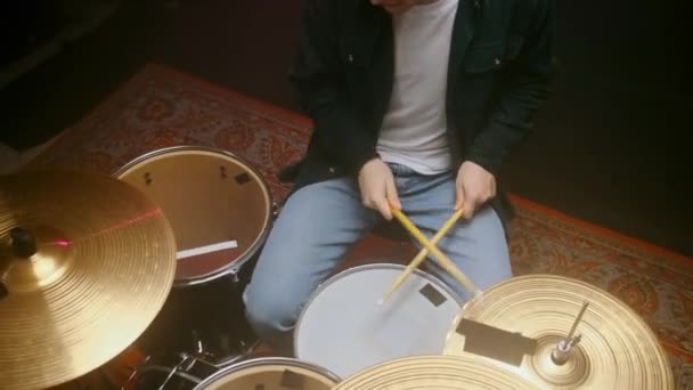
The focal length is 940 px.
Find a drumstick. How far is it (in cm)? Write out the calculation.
Position in the image: (424, 252)
Endpoints: (383, 299), (462, 210)
Size in pixels = √((462 − 383)² + (299 − 210)²) = 119 px
Actual size ≈ 24.8 cm
Distance = focal length × actual size / size in pixels = 940 × 24.8 / 119 = 195.9 cm
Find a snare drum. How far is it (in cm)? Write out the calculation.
Position in the image: (372, 321)
Endpoints: (294, 335), (462, 300)
Size in pixels = √((462 − 294)² + (335 − 300)²) = 172 px
Actual size ≈ 34.9 cm
Distance = focal length × actual size / size in pixels = 940 × 34.9 / 172 = 190.7 cm
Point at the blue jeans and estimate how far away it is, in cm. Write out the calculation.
Position in the image: (343, 226)
Endpoints: (254, 271), (496, 214)
Size in pixels = √((496 − 254)² + (271 − 214)²) = 249 px
Actual size ≈ 54.3 cm
Distance = focal length × actual size / size in pixels = 940 × 54.3 / 249 = 205.0 cm
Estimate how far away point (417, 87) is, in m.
2.01
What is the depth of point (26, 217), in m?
1.79
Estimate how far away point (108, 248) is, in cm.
178.2
